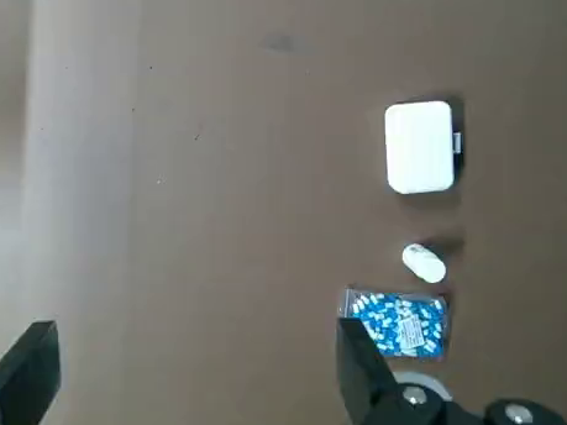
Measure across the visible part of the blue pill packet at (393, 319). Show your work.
True size ~ 8.3 cm
Edge pixels: (391, 356), (396, 294)
Size in the image = sqrt((396 - 391)**2 + (356 - 294)**2) = 62 px
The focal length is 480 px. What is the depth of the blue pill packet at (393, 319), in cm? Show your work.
Distance = focal length * true size / size in the image = 480 * 8.3 / 62 = 64.3 cm
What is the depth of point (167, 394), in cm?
63.4
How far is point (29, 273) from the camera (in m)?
0.61
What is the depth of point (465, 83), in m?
0.60
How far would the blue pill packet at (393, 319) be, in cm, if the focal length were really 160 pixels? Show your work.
Distance = focal length * true size / size in the image = 160 * 8.3 / 62 = 21.4 cm
